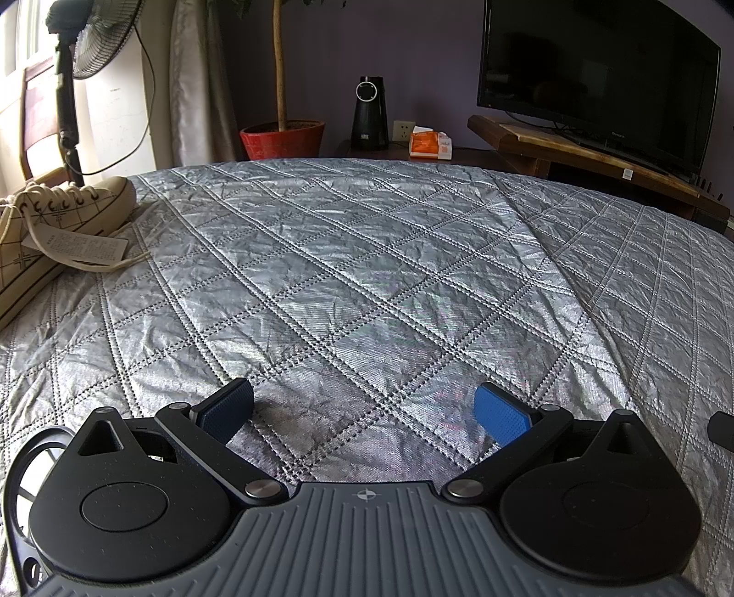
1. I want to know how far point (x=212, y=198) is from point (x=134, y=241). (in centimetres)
11.1
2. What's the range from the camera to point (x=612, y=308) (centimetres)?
21.5
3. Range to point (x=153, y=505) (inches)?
1.9
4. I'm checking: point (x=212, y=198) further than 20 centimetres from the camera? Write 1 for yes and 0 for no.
1
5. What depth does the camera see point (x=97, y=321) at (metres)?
0.191
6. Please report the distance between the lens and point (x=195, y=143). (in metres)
0.894
